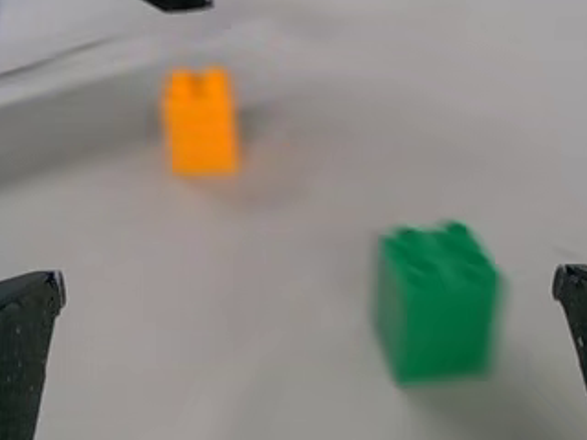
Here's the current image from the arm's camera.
More than 7 inches between the camera and the spot at (10, 415)? Write 1 for yes and 0 for no.
0

Which has the larger distance to the camera, the spot at (580, 323) or the spot at (470, 393)?
spot at (470, 393)

From the camera's viewpoint, is the spot at (54, 250) closer in than the spot at (239, 134)? Write 1 for yes and 0 for no.
1

Find the distance between the spot at (180, 165) and the camera. In inches, please. Just the number.
13.5

The spot at (270, 189) is less than 20 inches from camera, true? Write 1 for yes and 0 for no.
1

Give the 3D distance separating the spot at (270, 189) and the spot at (54, 250). In inches, please. Just the number.
3.9

For the log: distance between the spot at (10, 415) and the spot at (470, 393)? In inches, please. Just the number.
6.9

